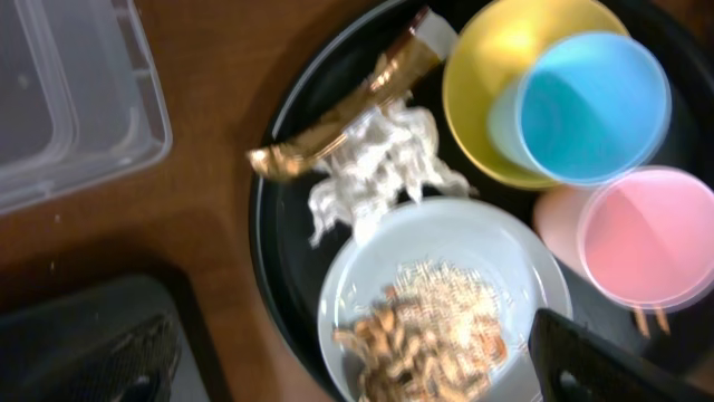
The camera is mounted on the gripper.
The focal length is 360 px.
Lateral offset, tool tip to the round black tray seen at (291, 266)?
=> 52 mm to the left.
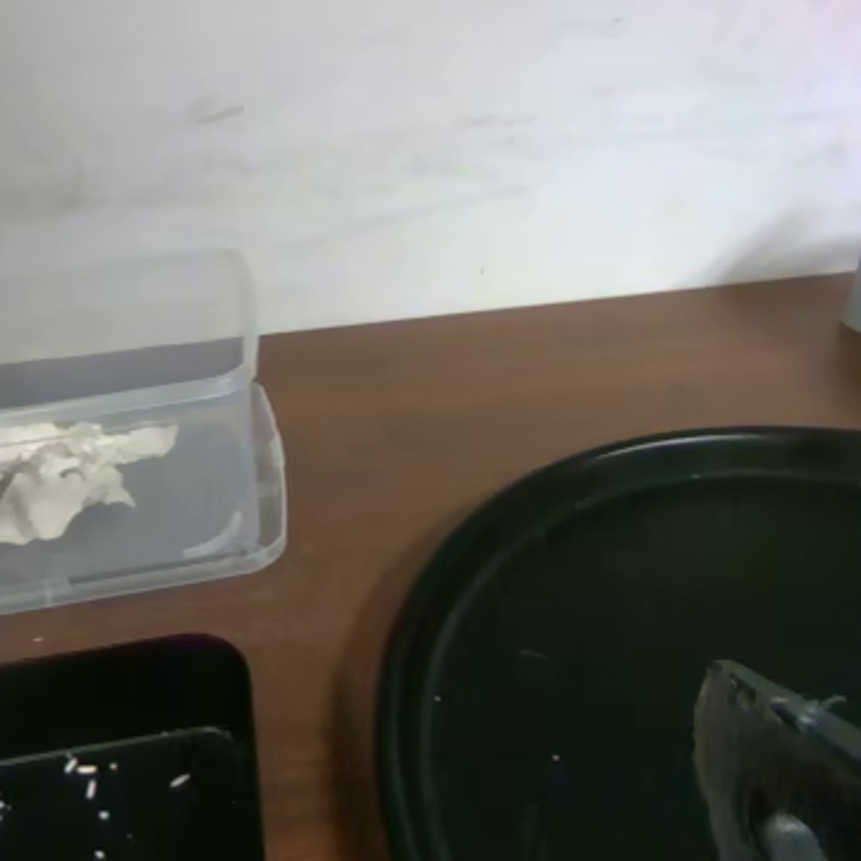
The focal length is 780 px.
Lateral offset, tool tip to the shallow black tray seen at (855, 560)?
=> 237 mm to the right.
